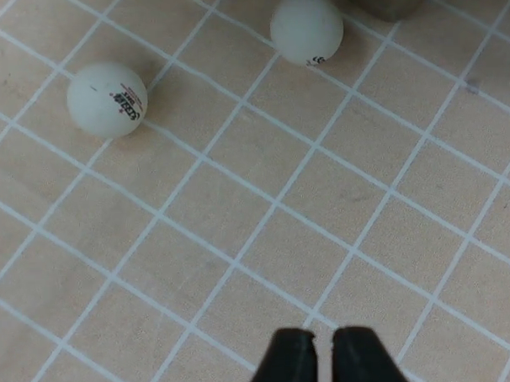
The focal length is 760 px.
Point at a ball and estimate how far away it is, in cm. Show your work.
Location: (106, 89)
Edges: (67, 100), (146, 100)
Size in pixels = 146 − 67 = 79 px
Actual size ≈ 3.9 cm
Distance = focal length × actual size / size in pixels = 760 × 3.9 / 79 = 37.5 cm
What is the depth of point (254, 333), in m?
0.381
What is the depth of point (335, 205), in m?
0.406
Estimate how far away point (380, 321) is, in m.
0.386
